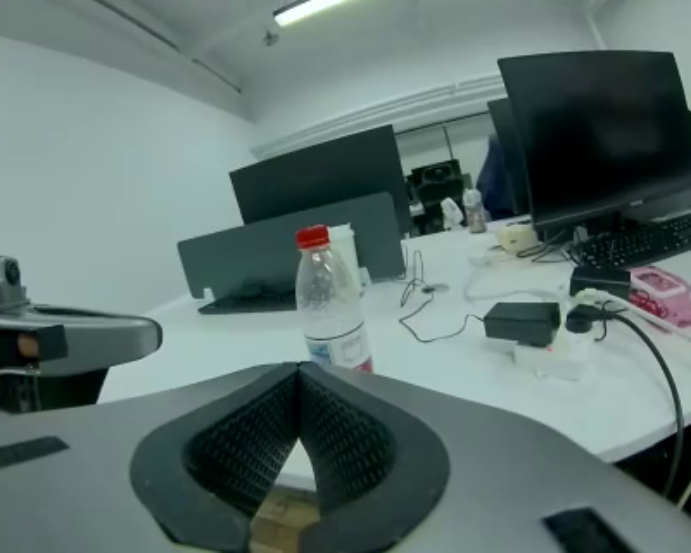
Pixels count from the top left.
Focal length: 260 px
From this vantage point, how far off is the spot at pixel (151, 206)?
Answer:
1563 millimetres.
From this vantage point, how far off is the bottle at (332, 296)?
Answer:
241 millimetres.
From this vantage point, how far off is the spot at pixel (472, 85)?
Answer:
2526 millimetres.
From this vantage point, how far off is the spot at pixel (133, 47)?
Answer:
1302 millimetres.
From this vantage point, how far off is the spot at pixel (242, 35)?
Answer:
2089 millimetres.
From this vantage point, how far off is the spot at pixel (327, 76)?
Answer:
2708 millimetres.
